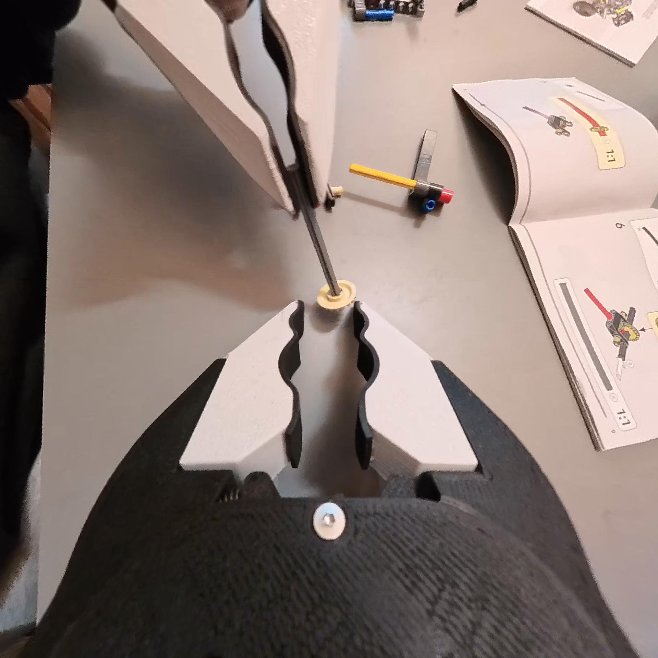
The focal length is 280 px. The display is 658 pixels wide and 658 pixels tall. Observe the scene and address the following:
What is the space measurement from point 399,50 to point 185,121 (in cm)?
17.6

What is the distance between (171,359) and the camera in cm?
14.5

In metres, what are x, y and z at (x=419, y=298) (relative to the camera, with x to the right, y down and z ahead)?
(0.053, -0.018, 0.162)

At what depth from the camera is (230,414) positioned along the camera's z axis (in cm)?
7.4

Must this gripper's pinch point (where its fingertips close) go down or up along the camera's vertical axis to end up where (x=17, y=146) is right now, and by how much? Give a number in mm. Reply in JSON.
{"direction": "up", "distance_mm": 103}

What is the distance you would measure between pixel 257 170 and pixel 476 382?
0.144 metres

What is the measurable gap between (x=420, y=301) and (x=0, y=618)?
0.314m

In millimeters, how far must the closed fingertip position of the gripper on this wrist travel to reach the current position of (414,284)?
54

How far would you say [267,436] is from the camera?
2.69 inches

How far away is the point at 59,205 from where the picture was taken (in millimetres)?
165

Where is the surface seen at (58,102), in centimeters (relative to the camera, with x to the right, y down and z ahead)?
(-18.2, -15.2, 18.5)

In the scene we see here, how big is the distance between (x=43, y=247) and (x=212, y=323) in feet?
0.391

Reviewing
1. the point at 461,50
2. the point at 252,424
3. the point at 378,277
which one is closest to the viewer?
the point at 252,424

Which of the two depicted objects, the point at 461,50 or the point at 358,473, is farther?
the point at 461,50

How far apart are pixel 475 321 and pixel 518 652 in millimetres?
144

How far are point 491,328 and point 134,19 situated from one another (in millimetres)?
186

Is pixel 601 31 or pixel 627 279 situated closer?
pixel 627 279

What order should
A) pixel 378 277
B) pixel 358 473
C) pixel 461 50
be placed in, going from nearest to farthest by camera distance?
pixel 358 473 < pixel 378 277 < pixel 461 50

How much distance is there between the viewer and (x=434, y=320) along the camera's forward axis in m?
0.159

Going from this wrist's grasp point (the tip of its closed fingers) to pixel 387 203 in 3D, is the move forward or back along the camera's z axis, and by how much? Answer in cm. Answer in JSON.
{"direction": "forward", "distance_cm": 2.6}

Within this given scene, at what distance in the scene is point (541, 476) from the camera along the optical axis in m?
0.061

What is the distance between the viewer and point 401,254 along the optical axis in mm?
169

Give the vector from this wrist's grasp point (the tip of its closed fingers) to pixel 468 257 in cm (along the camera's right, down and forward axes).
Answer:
(8.7, -3.0, 1.9)

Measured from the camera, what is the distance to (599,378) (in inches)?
5.97

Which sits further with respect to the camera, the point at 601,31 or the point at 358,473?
the point at 601,31

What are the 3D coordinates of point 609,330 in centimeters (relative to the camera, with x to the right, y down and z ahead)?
(16.4, 0.1, 16.1)

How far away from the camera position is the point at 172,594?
0.041 m
